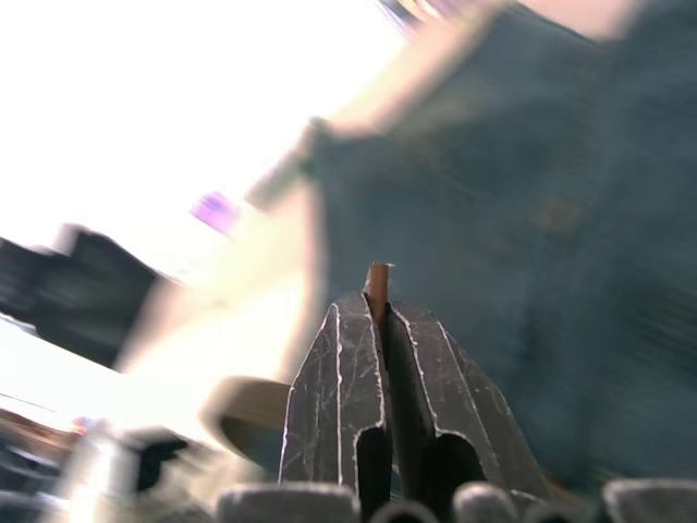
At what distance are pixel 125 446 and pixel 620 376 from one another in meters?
0.261

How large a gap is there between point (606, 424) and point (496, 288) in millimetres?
86

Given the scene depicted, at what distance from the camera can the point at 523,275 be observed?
0.729ft

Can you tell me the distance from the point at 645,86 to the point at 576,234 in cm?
9.5

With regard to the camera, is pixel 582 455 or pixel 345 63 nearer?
pixel 582 455

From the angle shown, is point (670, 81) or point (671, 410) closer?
point (671, 410)

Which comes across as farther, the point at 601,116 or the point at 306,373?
the point at 601,116

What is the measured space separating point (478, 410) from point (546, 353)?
15.1 centimetres

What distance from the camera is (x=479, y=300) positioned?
9.20 inches

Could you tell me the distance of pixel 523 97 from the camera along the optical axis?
0.299 m

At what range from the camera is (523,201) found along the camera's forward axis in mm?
245

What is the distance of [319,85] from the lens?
35.17 inches

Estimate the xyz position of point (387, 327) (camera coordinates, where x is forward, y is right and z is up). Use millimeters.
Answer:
(86, 7, -14)

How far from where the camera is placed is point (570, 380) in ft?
0.586

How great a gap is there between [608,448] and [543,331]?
5.6cm

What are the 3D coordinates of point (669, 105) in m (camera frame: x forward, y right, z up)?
(0.212, 0.160, 0.078)

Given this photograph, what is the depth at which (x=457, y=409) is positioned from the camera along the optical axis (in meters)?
0.060

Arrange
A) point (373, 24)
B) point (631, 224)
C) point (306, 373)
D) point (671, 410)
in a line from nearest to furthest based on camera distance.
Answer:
point (306, 373) → point (671, 410) → point (631, 224) → point (373, 24)

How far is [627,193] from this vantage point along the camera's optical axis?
20.4 centimetres

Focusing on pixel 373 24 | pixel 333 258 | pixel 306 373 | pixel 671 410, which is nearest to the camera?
pixel 306 373

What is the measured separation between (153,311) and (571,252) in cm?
73.1

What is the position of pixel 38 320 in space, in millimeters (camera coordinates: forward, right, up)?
(1015, -749, -146)

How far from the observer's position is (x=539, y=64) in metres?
0.306
